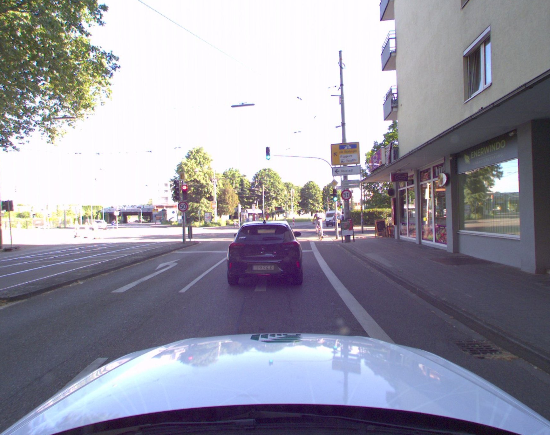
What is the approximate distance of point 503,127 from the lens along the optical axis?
7.09m

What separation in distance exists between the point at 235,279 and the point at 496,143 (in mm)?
7246

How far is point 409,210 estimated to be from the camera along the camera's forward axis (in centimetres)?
1459

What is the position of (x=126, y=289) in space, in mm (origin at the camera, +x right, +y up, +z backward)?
(-3185, -1521, -6550)

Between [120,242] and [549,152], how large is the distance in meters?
22.4

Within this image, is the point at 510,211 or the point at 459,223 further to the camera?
the point at 459,223

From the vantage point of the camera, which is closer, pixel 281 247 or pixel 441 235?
pixel 281 247

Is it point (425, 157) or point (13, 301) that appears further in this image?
point (425, 157)

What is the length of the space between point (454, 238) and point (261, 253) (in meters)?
6.99

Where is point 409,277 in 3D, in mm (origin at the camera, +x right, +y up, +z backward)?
(2952, -1296, -6823)

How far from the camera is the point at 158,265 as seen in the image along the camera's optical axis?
9.84 m

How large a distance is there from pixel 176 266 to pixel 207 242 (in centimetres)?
879

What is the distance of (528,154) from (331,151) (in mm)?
10905

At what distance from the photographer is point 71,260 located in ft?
38.6

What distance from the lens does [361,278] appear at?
24.3 ft

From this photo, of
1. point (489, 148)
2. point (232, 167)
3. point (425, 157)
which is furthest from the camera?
point (232, 167)

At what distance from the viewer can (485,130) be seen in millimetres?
7179

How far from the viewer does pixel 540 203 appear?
645 cm

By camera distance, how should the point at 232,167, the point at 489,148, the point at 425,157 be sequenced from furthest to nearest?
the point at 232,167 → the point at 425,157 → the point at 489,148

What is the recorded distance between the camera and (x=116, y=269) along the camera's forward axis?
29.7ft

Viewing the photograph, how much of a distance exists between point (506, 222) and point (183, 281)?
8.67 meters

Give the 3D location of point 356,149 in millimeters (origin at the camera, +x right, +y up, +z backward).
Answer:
(4416, 3654, -16763)

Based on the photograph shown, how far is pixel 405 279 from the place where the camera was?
675cm
